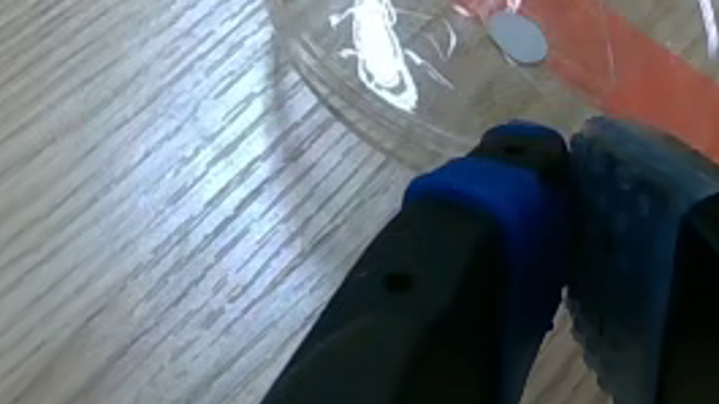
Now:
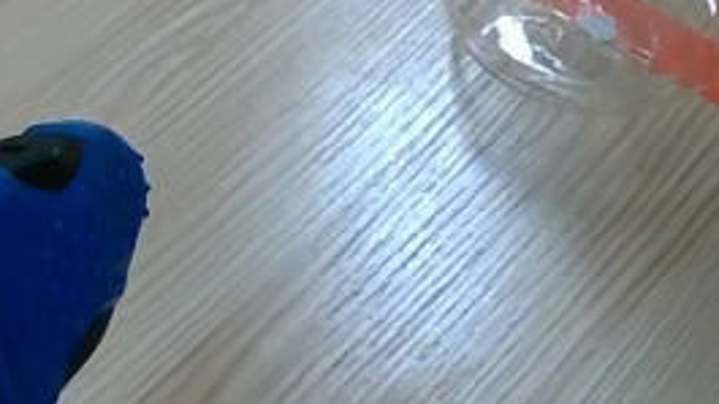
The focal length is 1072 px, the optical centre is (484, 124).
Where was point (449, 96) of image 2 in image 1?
[258, 143]
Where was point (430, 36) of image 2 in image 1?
[234, 29]
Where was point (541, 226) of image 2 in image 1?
out of view
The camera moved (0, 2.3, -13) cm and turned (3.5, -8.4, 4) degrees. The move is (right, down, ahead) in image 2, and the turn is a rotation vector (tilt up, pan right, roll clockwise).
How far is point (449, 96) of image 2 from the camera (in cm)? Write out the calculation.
Same point in image 1: (258, 143)
Lens distortion: small
Without the rotation = (258, 143) rotated by (-3.5, 8.4, -4) degrees = (422, 218)
Parallax in y = 218 - 96 = 122 px
Pixels from centre = 218 - 124 = 94 px
Depth = (focal length * move down - pixels from centre * move ahead) / parallax = (1072 * 2.3 - 94 * (-13)) / 122 = (2465.6 - (-1222)) / 122 = 3687.6 / 122 = 30.2 cm
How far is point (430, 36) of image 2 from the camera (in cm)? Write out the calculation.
Same point in image 1: (234, 29)
Lens distortion: small
Without the rotation = (234, 29) rotated by (-3.5, 8.4, -4) degrees = (392, 108)
Parallax in y = 108 - 36 = 72 px
Pixels from centre = 108 - 124 = -16 px
Depth = (focal length * move down - pixels from centre * move ahead) / parallax = (1072 * 2.3 - (-16) * (-13)) / 72 = (2465.6 - 208) / 72 = 2257.6 / 72 = 31.4 cm
